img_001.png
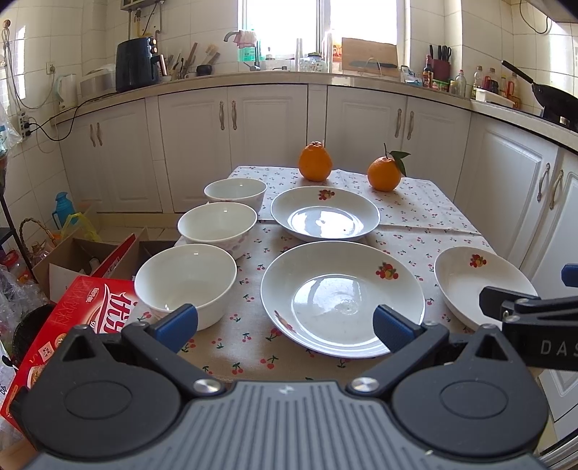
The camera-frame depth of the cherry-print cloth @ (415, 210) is 531 mm.
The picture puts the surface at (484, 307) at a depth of 134 mm.
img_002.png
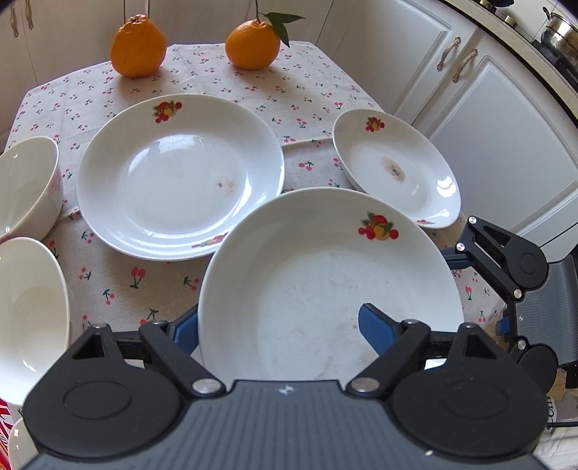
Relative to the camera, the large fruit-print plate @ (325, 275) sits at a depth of 178 mm.
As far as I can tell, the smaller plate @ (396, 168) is 313 mm from the camera.
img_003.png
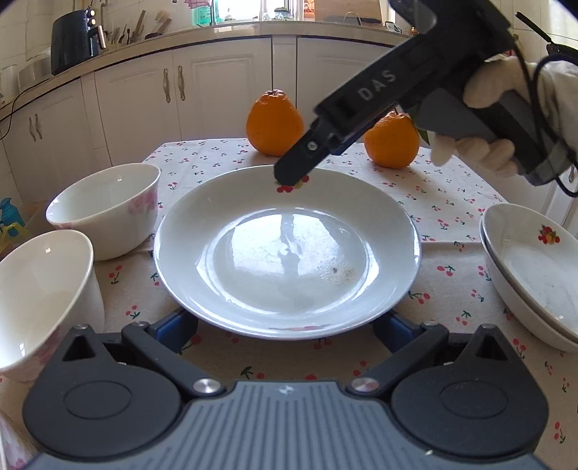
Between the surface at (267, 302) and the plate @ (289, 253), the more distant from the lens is the plate @ (289, 253).
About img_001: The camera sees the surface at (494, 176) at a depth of 903 mm.
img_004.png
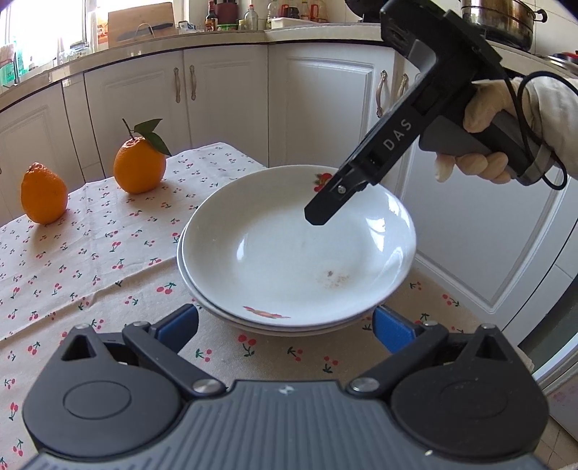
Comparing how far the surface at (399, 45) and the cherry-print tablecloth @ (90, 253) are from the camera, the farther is the cherry-print tablecloth @ (90, 253).
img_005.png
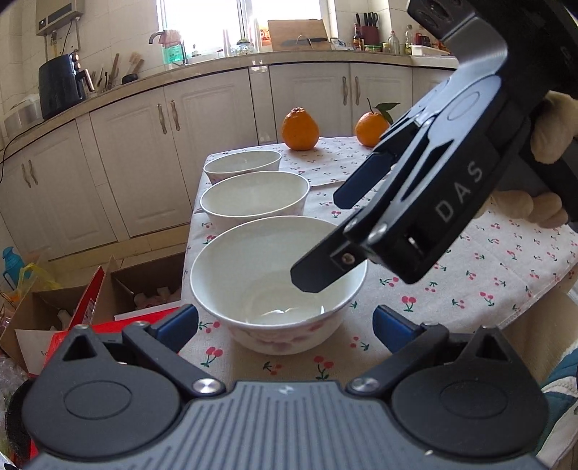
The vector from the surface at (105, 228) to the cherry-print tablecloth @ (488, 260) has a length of 1505 mm.
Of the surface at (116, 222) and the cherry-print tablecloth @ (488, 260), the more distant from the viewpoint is the surface at (116, 222).
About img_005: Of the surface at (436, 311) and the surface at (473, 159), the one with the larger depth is the surface at (436, 311).
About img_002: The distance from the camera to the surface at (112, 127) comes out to 199 mm.
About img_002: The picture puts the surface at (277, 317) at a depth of 158 mm.
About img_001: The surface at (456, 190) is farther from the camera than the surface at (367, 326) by 984 mm.
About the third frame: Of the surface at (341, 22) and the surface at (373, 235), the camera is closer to the surface at (373, 235).
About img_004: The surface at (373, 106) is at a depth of 693 mm.
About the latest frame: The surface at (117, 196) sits 1116 mm from the camera.
